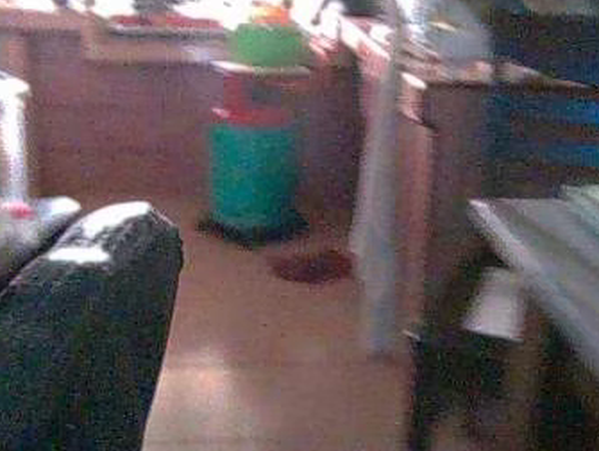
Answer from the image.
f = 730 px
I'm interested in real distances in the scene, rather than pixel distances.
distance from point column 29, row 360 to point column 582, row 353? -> Somewhere around 39.4 cm.
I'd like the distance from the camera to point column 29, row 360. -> Around 6.6 cm.
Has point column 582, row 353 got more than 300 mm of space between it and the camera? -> Yes.
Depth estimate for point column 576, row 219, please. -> Its depth is about 57.0 cm.
